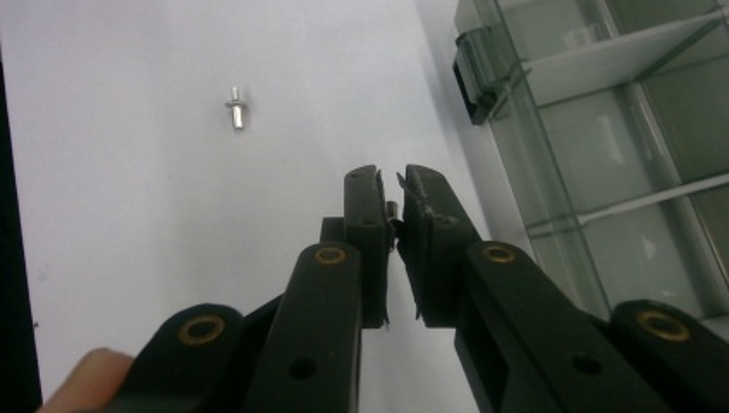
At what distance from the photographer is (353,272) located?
69 mm

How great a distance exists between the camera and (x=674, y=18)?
139 millimetres

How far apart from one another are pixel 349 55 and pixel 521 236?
10.4 cm

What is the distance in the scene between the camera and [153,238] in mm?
157

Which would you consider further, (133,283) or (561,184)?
(133,283)

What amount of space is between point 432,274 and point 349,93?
0.342 feet

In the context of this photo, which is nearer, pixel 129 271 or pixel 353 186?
pixel 353 186

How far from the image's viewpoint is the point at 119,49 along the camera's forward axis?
0.561 ft

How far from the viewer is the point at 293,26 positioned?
16.6 cm

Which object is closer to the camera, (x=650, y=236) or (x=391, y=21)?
(x=650, y=236)

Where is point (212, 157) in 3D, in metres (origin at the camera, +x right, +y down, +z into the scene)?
(-0.065, -0.021, 0.160)

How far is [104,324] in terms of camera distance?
0.153m

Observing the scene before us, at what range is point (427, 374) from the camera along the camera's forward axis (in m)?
0.142

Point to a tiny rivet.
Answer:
[392,209]

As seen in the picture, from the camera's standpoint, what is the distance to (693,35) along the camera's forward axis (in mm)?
119

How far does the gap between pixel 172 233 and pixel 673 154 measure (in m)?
0.205

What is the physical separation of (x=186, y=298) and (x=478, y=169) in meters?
0.130

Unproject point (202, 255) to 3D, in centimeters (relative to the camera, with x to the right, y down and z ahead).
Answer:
(-6.7, 2.0, 15.5)
